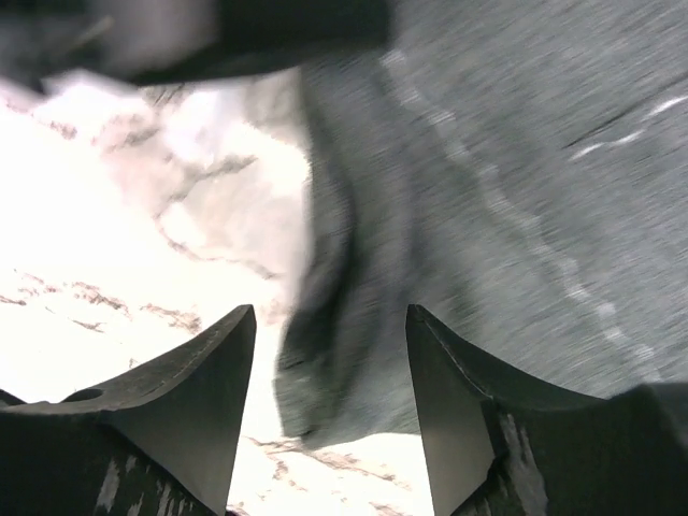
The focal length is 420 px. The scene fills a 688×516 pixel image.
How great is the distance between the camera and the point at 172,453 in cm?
7.9

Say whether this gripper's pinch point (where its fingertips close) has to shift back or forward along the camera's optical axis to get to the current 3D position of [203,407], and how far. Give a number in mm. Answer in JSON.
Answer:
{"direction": "back", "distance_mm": 53}

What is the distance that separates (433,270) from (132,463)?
0.124 m

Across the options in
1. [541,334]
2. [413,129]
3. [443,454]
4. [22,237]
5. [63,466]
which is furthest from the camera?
[22,237]

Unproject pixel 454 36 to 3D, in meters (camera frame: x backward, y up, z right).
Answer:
(-0.133, 0.071, 0.034)

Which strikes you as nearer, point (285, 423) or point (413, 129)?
point (413, 129)

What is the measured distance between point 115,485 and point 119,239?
147mm

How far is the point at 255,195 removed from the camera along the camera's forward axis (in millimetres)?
167

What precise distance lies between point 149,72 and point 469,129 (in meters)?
0.109

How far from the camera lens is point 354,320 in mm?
176

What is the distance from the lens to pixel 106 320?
0.677 ft

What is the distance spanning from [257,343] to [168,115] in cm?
10.4

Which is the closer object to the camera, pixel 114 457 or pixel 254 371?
pixel 114 457

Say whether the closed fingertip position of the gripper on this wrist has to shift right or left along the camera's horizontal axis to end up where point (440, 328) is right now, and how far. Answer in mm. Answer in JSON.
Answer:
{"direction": "right", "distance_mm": 32}

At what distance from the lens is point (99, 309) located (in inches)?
8.05

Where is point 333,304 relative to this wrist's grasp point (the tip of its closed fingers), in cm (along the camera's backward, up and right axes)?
(-2.7, 0.1, 0.1)

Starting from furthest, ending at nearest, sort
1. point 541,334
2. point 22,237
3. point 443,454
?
point 22,237 → point 541,334 → point 443,454

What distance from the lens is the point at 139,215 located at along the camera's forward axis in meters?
0.180

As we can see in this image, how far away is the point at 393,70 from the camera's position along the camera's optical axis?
140 mm

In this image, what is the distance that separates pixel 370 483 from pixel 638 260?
0.164 metres

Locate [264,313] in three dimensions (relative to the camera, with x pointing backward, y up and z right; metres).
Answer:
(-0.188, -0.024, -0.036)

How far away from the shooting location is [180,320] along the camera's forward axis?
19.8 cm

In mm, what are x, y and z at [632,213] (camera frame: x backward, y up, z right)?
(-145, 16, 99)

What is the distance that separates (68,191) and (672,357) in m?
0.258

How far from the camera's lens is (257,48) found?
2.93 inches

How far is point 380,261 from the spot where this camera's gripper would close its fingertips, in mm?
32

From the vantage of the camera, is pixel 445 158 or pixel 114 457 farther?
pixel 445 158
